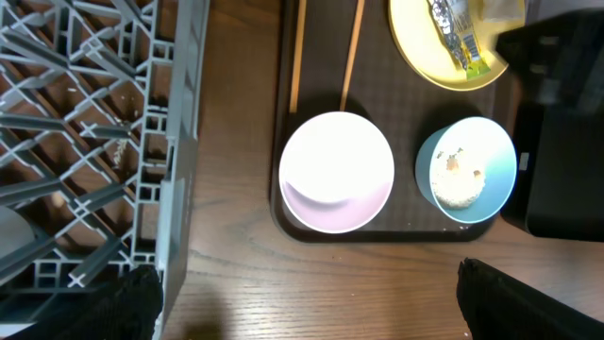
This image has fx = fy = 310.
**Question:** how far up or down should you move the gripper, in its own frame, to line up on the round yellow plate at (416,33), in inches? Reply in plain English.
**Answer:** The up/down offset of the round yellow plate at (416,33) from the tool axis, in the gripper frame, is 2.3 inches up.

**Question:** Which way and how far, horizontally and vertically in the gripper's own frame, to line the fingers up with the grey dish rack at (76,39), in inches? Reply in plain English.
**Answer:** To line the gripper up with the grey dish rack at (76,39) in its own frame, it should move 7.9 inches left and 2.3 inches up.

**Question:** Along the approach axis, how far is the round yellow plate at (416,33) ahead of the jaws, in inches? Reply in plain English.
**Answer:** Counting only the direction the gripper points, the round yellow plate at (416,33) is ahead of the jaw tips by 12.7 inches.

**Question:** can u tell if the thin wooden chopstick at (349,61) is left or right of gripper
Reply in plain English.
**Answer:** The thin wooden chopstick at (349,61) is positioned to the gripper's right.

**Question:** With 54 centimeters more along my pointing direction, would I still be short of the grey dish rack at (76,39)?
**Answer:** No

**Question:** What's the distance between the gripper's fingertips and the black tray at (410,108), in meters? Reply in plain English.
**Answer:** Measured from the fingertips, the black tray at (410,108) is 0.319 meters away.

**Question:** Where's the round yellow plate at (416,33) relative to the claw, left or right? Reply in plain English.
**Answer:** Compared with the jaws, the round yellow plate at (416,33) is off to the right.

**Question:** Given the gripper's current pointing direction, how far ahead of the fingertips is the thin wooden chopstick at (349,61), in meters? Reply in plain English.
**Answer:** The thin wooden chopstick at (349,61) lies ahead of the gripper tips, along the gripper axis, by 0.289 meters.

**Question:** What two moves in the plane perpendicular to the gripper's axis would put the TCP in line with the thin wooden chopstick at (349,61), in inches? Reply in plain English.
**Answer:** In the gripper frame, pointing the fingers straight at the thin wooden chopstick at (349,61) calls for a shift of 2.0 inches right and 1.2 inches up.

